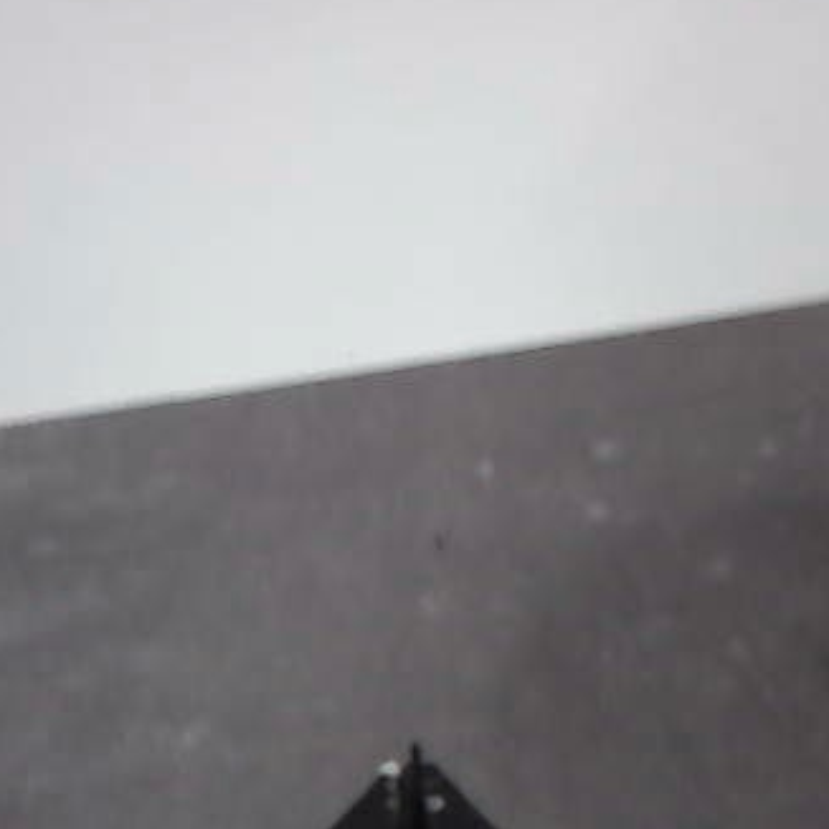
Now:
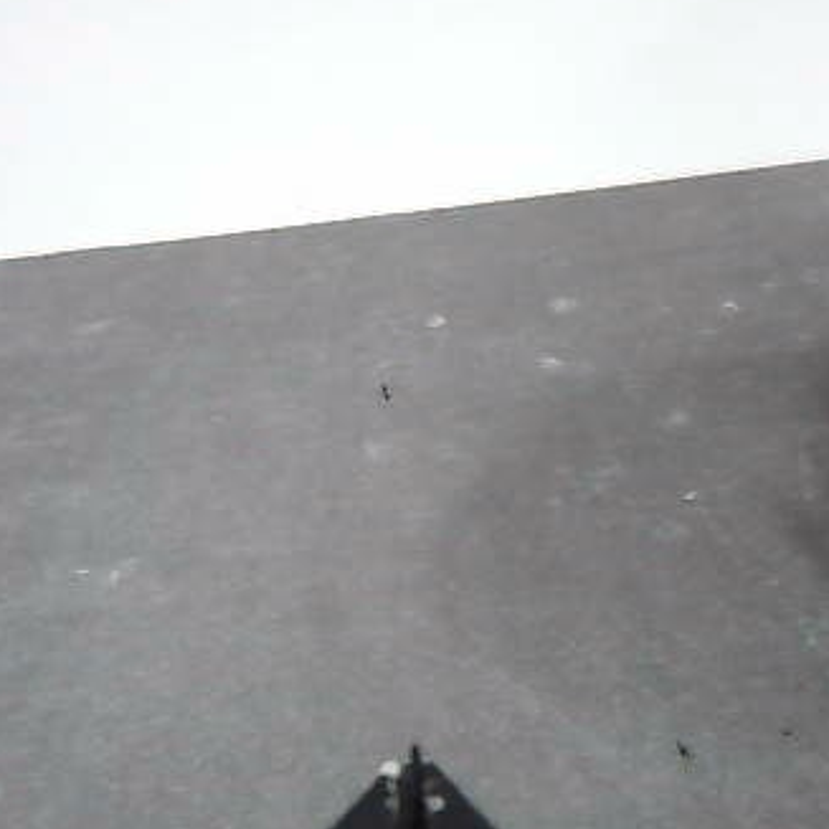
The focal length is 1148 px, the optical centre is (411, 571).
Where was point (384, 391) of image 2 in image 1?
[438, 542]
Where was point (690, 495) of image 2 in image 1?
[735, 648]
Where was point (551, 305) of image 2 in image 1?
[595, 451]
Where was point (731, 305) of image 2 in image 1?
[768, 449]
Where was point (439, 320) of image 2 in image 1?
[489, 468]
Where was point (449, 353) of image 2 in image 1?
[499, 503]
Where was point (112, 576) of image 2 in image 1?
[189, 738]
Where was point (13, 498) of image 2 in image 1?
[93, 658]
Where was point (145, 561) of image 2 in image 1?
[219, 722]
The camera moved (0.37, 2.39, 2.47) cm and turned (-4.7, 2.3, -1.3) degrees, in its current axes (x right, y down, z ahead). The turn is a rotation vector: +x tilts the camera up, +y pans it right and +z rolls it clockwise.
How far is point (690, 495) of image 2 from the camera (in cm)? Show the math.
In image 1: (735, 648)
Lens distortion: small
Without the rotation = (735, 648) rotated by (4.7, -2.3, 1.3) degrees = (684, 560)
Shift in y = 560 - 495 = 65 px
Pixels from centre = 560 - 571 = -11 px
Depth = (focal length × move down - pixels from centre × move ahead) / shift = (1148 × 2.39 - (-11) × 2.47) / 65 = (2743.72 - (-27.17)) / 65 = 2770.89 / 65 = 42.6 cm
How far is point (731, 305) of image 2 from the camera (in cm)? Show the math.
In image 1: (768, 449)
Lens distortion: small
Without the rotation = (768, 449) rotated by (4.7, -2.3, 1.3) degrees = (726, 362)
Shift in y = 362 - 305 = 57 px
Pixels from centre = 362 - 571 = -209 px
Depth = (focal length × move down - pixels from centre × move ahead) / shift = (1148 × 2.39 - (-209) × 2.47) / 57 = (2743.72 - (-516.23)) / 57 = 3259.95 / 57 = 57.2 cm
